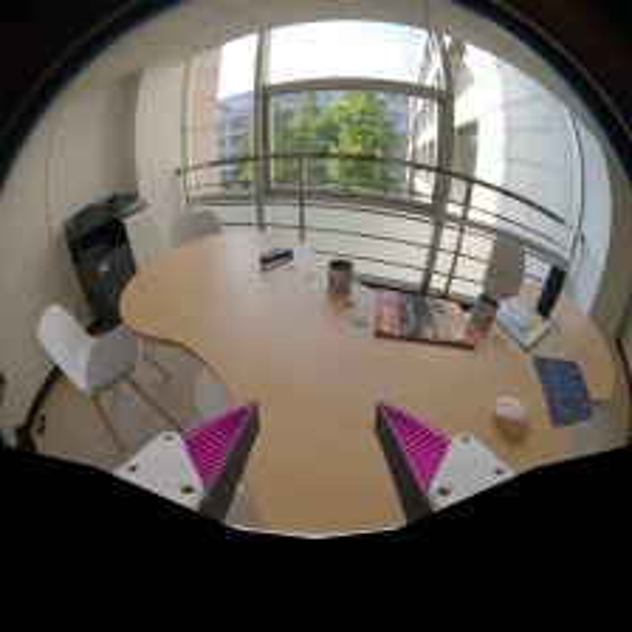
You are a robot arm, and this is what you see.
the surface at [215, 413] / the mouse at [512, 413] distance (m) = 1.28
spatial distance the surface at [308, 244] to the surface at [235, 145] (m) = 1.24
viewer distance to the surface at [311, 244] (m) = 2.11
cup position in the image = [339, 277]
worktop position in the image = [283, 339]
